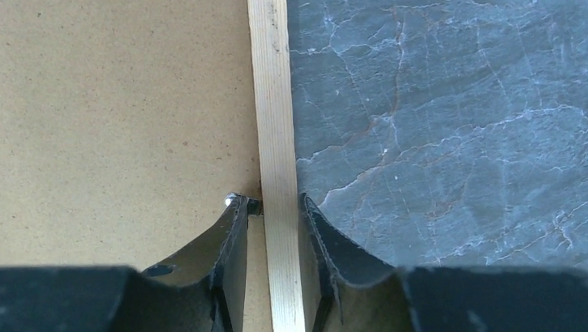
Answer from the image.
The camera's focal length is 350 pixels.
> Camera distance of pixel x=318, y=100? Answer in inches.
6.4
> Camera distance of pixel x=564, y=134? Answer in inches.
7.2
> Camera distance of pixel x=319, y=37? Answer in inches.
6.2
> Camera distance of pixel x=53, y=40? Answer in inches.
5.5
